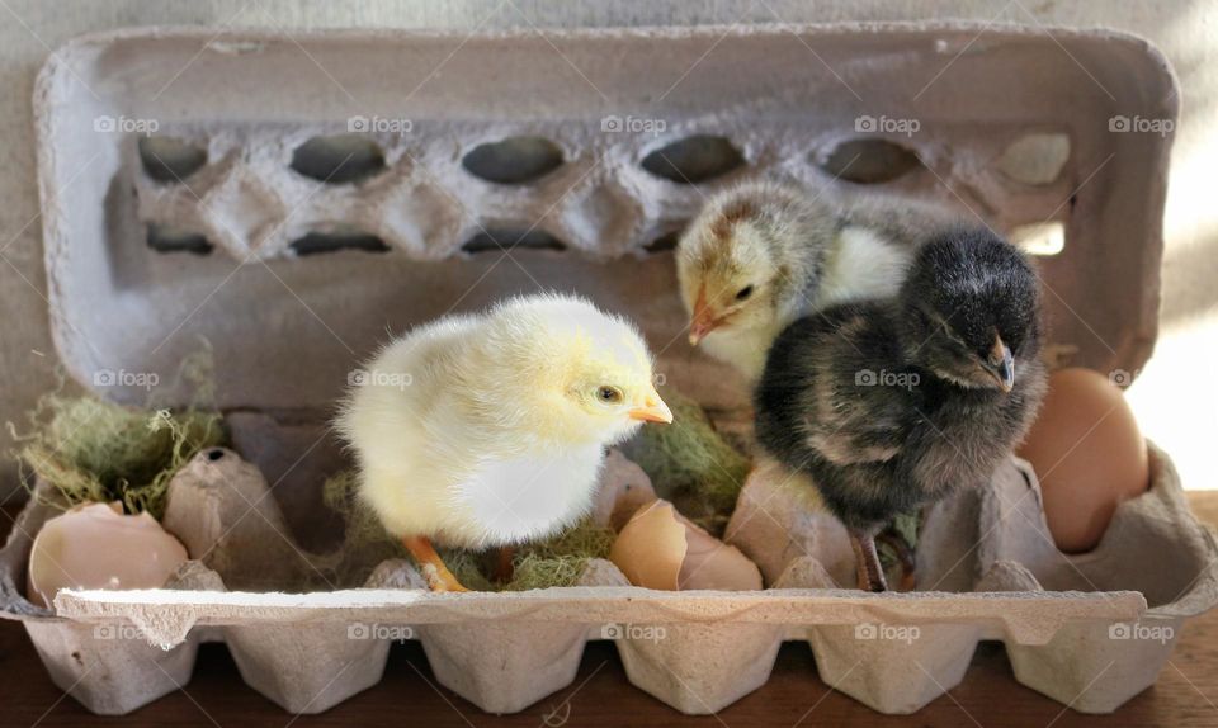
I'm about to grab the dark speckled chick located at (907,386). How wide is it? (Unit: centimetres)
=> 5.6 cm
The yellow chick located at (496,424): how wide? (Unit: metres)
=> 0.060 m
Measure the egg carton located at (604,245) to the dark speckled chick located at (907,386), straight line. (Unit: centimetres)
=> 10.5 cm
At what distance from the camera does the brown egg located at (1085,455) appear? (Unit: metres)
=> 0.459 m
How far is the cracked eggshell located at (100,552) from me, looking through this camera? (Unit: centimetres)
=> 43.1 cm
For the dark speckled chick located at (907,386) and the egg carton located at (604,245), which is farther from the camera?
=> the egg carton
